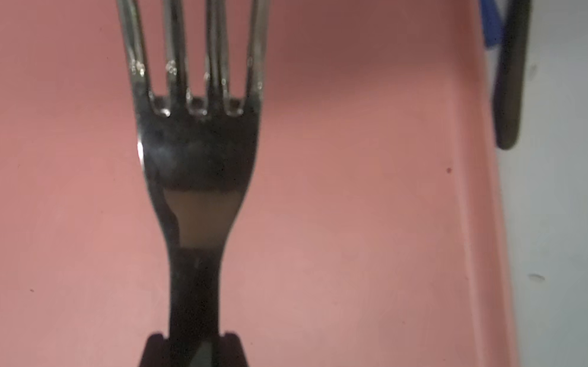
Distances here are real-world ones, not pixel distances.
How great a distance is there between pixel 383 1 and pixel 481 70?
0.047m

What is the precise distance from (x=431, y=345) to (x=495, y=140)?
89mm

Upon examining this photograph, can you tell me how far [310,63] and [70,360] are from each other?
0.186 meters

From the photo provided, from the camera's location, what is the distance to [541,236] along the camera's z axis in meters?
0.203

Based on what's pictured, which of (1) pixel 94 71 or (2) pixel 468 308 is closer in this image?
(1) pixel 94 71

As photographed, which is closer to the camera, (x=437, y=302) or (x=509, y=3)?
(x=509, y=3)

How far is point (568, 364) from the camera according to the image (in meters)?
0.218

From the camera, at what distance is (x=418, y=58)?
17.8 cm

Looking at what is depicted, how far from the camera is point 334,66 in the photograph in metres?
0.176

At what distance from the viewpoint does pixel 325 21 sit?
171 millimetres

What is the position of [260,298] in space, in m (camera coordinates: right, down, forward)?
(-0.018, 0.050, 0.199)

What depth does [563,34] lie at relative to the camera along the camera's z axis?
0.183 m

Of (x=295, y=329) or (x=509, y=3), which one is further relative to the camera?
(x=295, y=329)

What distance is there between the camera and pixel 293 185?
187 millimetres

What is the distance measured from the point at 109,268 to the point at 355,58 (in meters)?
0.148

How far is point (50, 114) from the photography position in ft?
0.552

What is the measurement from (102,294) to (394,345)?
5.48 inches

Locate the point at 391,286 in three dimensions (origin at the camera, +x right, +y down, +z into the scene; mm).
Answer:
(39, 41, 202)

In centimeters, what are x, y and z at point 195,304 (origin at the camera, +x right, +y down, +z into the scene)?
(-2.1, 2.3, 8.3)

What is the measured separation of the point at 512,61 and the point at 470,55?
0.016 meters

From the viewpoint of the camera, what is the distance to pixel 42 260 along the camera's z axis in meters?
0.185
